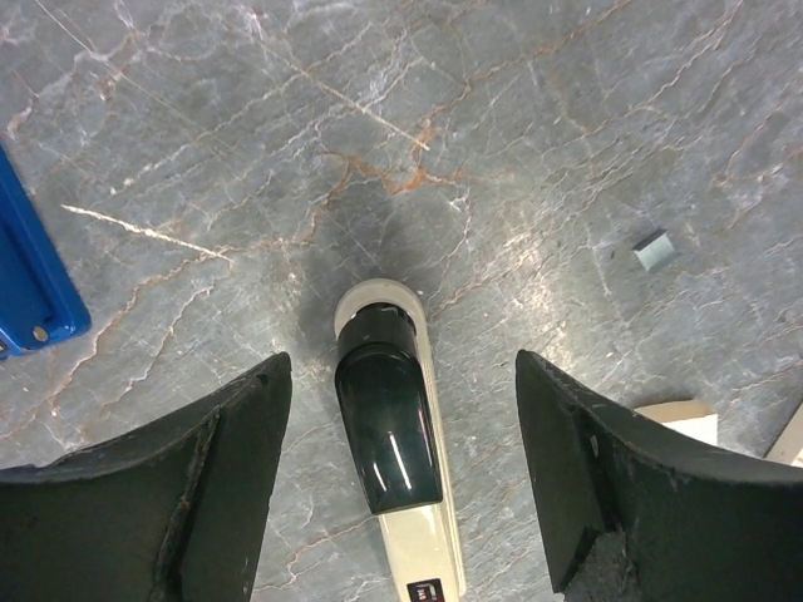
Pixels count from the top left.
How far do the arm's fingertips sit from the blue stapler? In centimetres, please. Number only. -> 14
